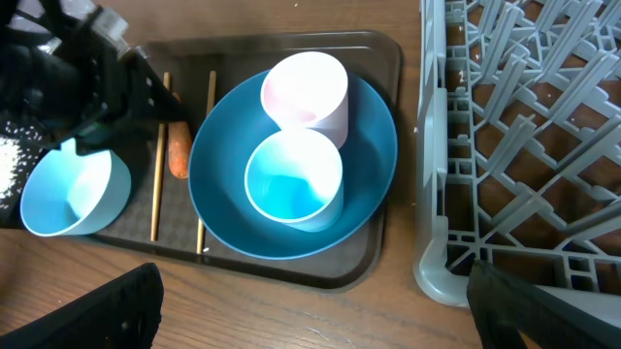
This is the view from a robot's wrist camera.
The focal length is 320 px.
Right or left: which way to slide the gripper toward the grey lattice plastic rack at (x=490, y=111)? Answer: Right
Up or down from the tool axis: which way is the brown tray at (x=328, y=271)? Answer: Down
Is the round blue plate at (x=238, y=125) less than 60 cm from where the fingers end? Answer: Yes
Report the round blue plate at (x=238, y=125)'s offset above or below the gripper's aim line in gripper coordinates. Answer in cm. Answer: 2.5 cm down
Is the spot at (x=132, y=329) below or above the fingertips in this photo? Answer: Below
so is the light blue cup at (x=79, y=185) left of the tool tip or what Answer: Yes
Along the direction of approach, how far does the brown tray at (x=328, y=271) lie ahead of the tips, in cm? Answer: 15.1 cm
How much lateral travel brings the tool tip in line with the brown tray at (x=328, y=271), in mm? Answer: 18 mm right
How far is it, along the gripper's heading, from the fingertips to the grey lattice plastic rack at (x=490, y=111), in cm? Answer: 20.6 cm
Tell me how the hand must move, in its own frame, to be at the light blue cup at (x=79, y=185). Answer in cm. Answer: 29.2 cm left; 10.8 cm down; 28.0 cm forward
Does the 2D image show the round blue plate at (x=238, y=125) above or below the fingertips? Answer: Above
